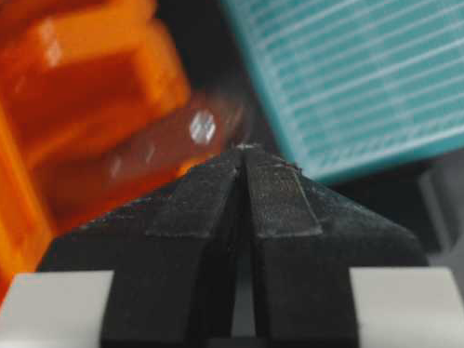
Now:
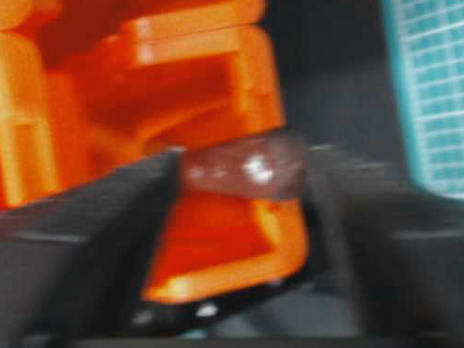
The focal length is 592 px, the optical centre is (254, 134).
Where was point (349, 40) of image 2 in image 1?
[205, 57]
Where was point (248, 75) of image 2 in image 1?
[151, 67]
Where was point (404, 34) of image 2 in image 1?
[256, 42]
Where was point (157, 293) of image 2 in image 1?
hidden
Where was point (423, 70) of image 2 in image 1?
[275, 70]
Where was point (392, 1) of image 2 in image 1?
[240, 15]
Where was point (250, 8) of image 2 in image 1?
[142, 8]
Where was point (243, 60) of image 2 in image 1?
[143, 55]
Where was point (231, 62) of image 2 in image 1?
[130, 60]
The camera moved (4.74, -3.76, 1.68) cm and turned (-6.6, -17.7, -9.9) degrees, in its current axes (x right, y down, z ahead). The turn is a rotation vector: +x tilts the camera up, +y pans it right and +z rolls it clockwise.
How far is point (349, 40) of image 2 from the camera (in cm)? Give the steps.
In image 1: (205, 57)
Lens distortion: small
Corrected for the turn = (205, 57) rotated by (6.6, 17.7, 9.9) degrees = (412, -8)
Disparity in x = 412 - 349 = 63 px
Pixels from centre = 412 - 254 = 158 px
Depth = (focal length * move right - pixels from centre * move ahead) / disparity = (592 * 4.74 - 158 * 1.68) / 63 = (2806.08 - 265.44) / 63 = 2540.64 / 63 = 40.3 cm
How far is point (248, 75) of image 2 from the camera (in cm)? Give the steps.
In image 1: (151, 67)
Lens distortion: small
Corrected for the turn = (151, 67) rotated by (6.6, 17.7, 9.9) degrees = (354, -4)
Disparity in x = 354 - 248 = 106 px
Pixels from centre = 354 - 254 = 100 px
Depth = (focal length * move right - pixels from centre * move ahead) / disparity = (592 * 4.74 - 100 * 1.68) / 106 = (2806.08 - 168) / 106 = 2638.08 / 106 = 24.9 cm
